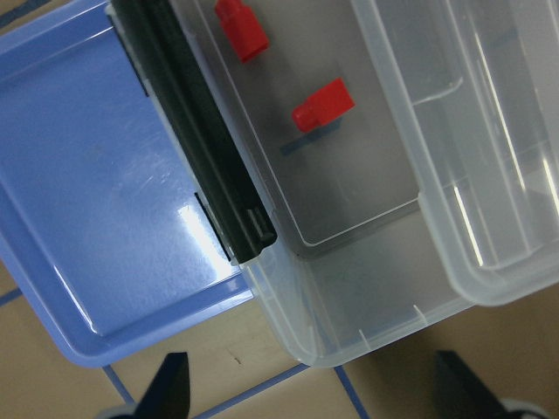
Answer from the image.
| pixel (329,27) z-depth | 41 centimetres |
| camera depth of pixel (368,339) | 29 centimetres |
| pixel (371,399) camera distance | 50 centimetres |
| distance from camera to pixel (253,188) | 27 centimetres |
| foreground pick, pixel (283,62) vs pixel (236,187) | Pixel (236,187) |
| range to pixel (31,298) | 42 centimetres |
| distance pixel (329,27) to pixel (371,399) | 43 centimetres |
